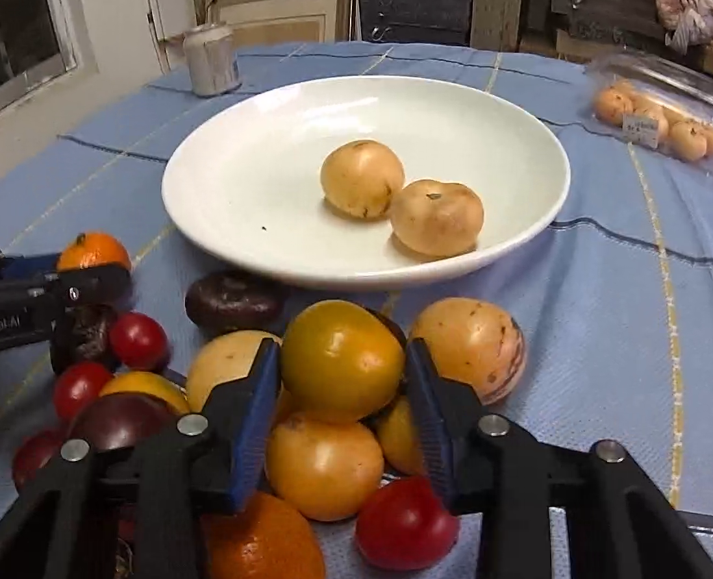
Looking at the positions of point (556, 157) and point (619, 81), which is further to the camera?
point (619, 81)

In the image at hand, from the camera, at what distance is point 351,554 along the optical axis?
116 mm

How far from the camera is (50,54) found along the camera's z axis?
905 mm

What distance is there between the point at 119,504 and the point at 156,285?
0.169m

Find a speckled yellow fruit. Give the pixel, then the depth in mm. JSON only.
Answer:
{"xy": [471, 347], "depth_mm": 126}

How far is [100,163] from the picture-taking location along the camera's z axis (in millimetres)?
334

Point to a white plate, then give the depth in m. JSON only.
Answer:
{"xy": [243, 187], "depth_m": 0.259}

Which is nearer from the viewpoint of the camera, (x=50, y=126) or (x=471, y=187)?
(x=471, y=187)

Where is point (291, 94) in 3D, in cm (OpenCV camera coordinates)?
(-5.6, -17.0, 31.7)

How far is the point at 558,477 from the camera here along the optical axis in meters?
0.068

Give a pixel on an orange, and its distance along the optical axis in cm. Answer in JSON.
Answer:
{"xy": [262, 564], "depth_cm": 8.2}

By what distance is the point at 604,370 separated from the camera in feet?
0.506

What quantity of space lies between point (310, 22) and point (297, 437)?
141.2 cm

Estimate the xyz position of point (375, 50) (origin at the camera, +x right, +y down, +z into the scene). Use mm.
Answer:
(32, -356, 520)

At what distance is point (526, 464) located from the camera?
0.067 m

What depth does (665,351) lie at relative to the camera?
0.154 m

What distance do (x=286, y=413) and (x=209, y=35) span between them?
17.93 inches

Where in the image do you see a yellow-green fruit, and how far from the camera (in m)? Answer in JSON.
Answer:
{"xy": [340, 360], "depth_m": 0.110}

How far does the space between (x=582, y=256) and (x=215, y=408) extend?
20.4 cm

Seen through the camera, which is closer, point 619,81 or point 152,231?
point 152,231

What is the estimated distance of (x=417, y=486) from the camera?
11.0 centimetres

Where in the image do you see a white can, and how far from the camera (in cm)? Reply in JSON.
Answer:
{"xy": [211, 58], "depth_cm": 40.0}
